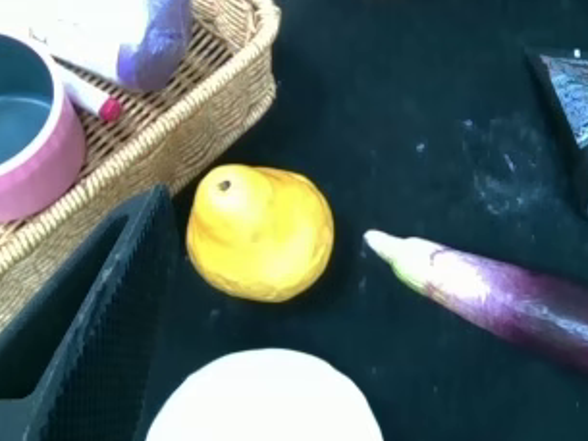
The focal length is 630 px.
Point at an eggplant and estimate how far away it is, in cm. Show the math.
Location: (548, 314)
Edge pixels: (507, 339), (533, 272)
Size in pixels = √((533 - 507)² + (339 - 272)²) = 72 px
Actual size ≈ 3.7 cm
Depth = focal length · actual size / size in pixels = 630 · 3.7 / 72 = 32.4 cm
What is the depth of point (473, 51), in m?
0.42
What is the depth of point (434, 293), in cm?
32.7
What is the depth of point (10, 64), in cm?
32.4
